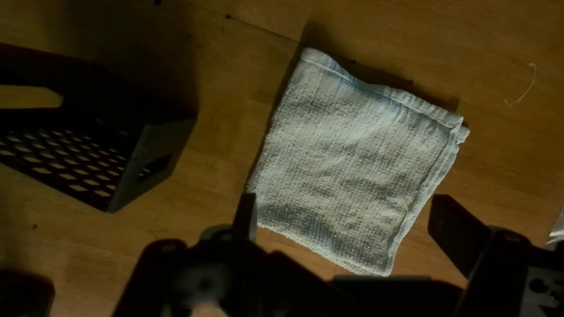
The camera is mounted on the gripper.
the basket @ (165, 140) range from camera (cm): 29.6
the towel @ (352, 149) physical width (cm): 19.6
spatial distance the basket @ (165, 140) to the towel @ (352, 149) (cm): 19.5
